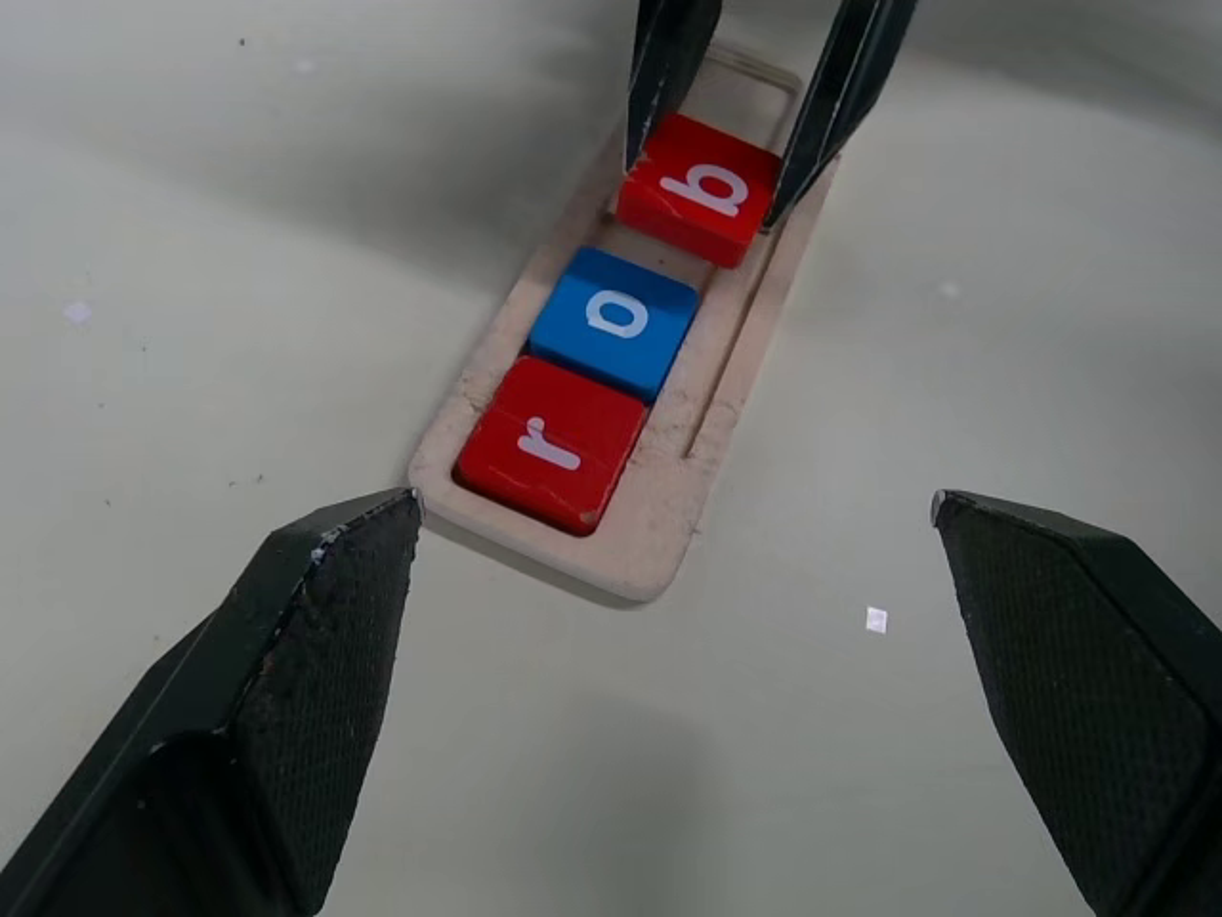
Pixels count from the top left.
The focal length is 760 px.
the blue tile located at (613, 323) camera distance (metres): 0.169
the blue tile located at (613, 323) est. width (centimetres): 3.1
